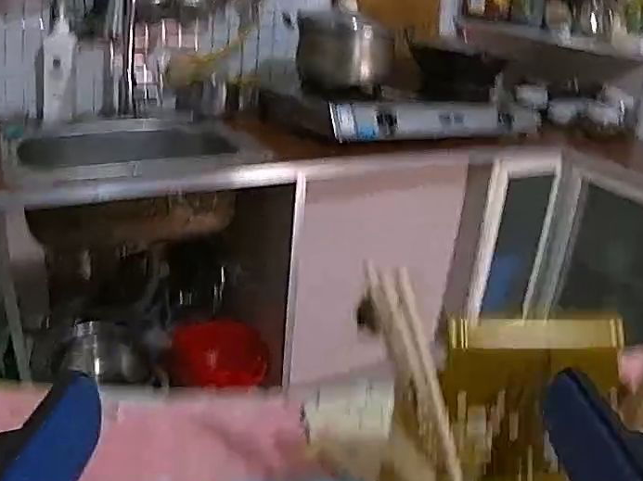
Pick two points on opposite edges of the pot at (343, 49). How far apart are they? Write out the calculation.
Physical size ≈ 22.9 cm
Opposite edges: (297, 44), (393, 44)
Apparent size = 393 - 297 = 96 px
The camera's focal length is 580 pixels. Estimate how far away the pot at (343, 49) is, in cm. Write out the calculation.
Depth = focal length × physical size / apparent size = 580 × 22.9 / 96 = 138.4 cm
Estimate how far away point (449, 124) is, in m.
1.364
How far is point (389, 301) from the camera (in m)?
0.270
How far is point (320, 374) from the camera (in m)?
1.421
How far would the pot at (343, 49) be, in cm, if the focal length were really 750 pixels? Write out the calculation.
Depth = focal length × physical size / apparent size = 750 × 22.9 / 96 = 178.9 cm
